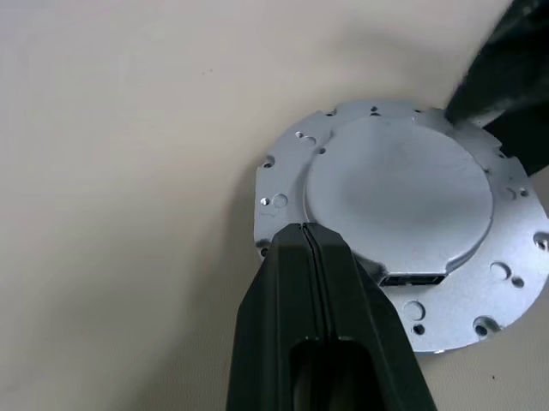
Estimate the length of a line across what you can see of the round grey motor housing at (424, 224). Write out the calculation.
Real size: about 9.4 cm
Edge pixels: (282, 135), (537, 295)
Apparent size = sqrt((537 - 282)^2 + (295 - 135)^2) = 301 px
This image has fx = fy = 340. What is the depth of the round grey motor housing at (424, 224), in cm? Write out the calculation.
Distance = focal length * real size / apparent size = 340 * 9.4 / 301 = 10.6 cm
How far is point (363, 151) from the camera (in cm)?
11.2
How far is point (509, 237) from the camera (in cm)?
10.0
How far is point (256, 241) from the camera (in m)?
0.105
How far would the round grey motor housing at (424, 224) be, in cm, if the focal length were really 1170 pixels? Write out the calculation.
Distance = focal length * real size / apparent size = 1170 * 9.4 / 301 = 36.5 cm
